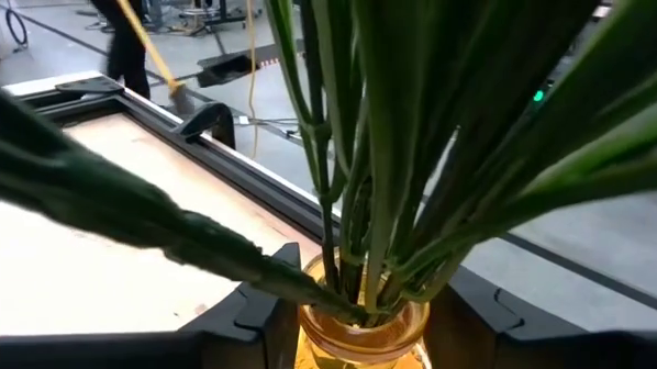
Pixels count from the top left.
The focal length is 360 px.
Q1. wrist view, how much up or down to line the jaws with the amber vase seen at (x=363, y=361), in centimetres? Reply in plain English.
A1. For the arm to point straight at the amber vase seen at (x=363, y=361), its up/down shift in the gripper's own frame is 0.8 cm down.

